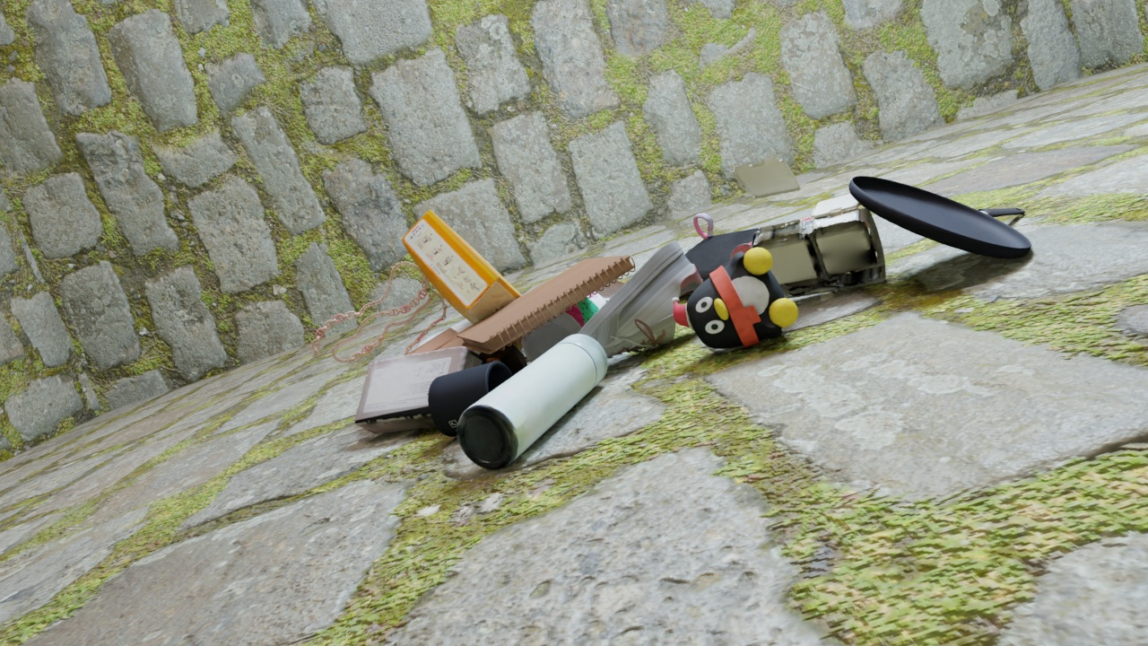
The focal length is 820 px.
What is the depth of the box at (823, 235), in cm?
98.5
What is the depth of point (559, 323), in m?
1.09
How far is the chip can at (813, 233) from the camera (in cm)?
121.5
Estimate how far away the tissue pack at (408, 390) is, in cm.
105.5
